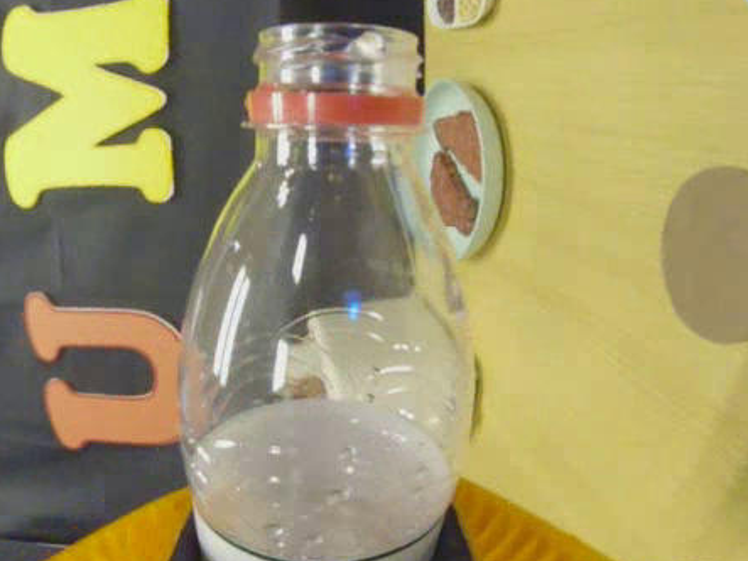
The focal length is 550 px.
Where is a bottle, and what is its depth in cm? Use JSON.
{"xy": [328, 357], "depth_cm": 8.7}
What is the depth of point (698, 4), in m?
0.199
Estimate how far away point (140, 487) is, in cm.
92.1
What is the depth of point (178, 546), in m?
0.103
